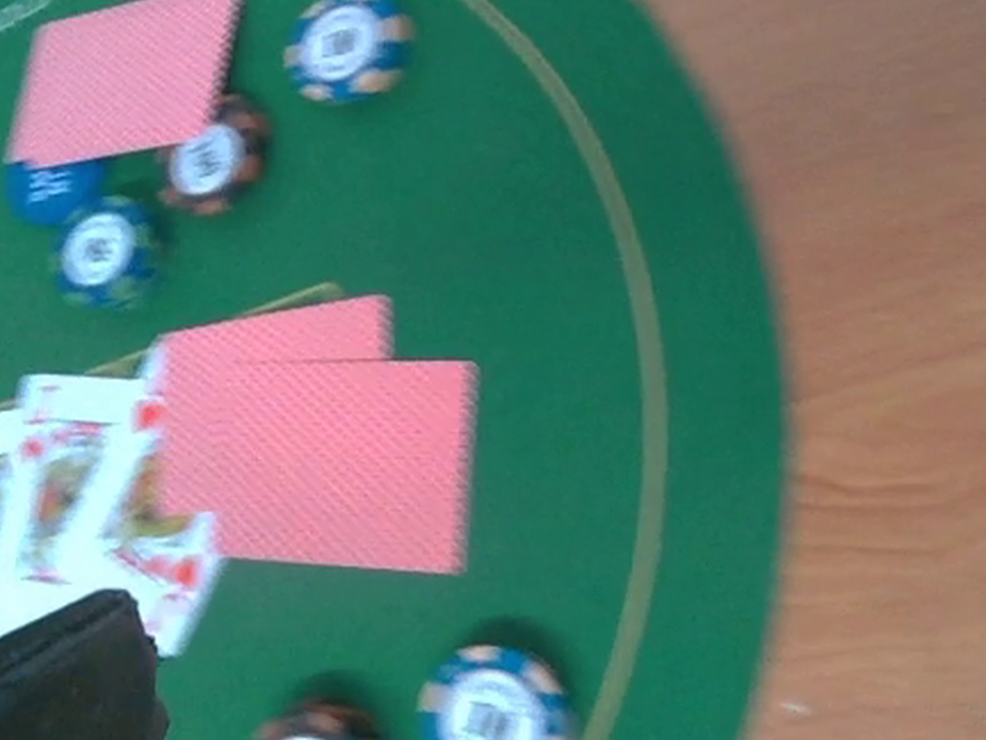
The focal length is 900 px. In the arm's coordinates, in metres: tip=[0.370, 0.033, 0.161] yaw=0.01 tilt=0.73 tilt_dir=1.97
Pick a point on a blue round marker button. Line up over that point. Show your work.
Blue round marker button: pixel (35, 188)
Spot straight below the gripper: (774, 594)
Gap right in the picture ~ -0.272 m
Gap up in the picture ~ 0.141 m
Picture right, in the arm's axes = (cos(yaw), sin(yaw)) = (cos(0.01), sin(0.01)) = (1.000, 0.010)
Picture up, in the arm's axes = (-sin(yaw), cos(yaw)) = (-0.010, 1.000)
Move = gap right * picture right + gap up * picture up = -0.272 * (1.000, 0.010) + 0.141 * (-0.010, 1.000) = (-0.273, 0.138) m
New position = tip + move = (0.370, 0.033) + (-0.273, 0.138) = (0.097, 0.171) m
Length of the move = sqrt((-0.273)**2 + 0.138**2) = 0.306 m
Lined up to begin with (within 0.02 m)? 0.306 >= 0.02, so no
